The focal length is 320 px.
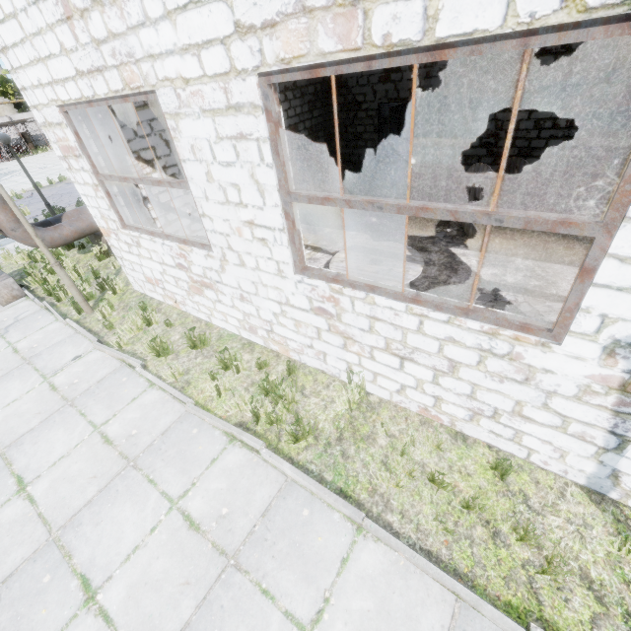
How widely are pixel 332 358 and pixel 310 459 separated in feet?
4.73

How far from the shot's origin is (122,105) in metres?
6.56

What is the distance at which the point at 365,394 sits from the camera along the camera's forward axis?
15.4 ft

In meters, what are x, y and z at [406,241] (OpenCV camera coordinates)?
(2.15, -1.76, 7.45)

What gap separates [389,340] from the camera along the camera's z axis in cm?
384

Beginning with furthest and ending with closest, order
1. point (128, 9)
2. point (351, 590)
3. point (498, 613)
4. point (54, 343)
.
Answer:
1. point (54, 343)
2. point (128, 9)
3. point (351, 590)
4. point (498, 613)

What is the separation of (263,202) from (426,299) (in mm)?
2151

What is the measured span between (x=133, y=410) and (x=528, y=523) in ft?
17.5

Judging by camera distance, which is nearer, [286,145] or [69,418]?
[286,145]

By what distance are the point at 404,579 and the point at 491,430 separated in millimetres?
1837

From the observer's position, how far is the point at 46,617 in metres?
3.12

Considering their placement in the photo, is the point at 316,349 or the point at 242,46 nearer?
the point at 242,46

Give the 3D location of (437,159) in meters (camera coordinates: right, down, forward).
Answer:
(4.19, -5.38, 10.87)

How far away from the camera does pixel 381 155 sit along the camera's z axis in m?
12.2

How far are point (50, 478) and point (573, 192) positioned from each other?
12.5m

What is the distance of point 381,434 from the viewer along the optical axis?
416cm

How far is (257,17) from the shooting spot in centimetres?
255

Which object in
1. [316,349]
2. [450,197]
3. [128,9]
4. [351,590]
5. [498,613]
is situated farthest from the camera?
[450,197]

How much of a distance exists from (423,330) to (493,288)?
9.99 ft

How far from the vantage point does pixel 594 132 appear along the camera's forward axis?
838 cm

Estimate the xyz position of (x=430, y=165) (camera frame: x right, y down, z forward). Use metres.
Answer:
(4.04, -5.29, 11.09)

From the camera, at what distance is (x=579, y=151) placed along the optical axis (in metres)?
8.74
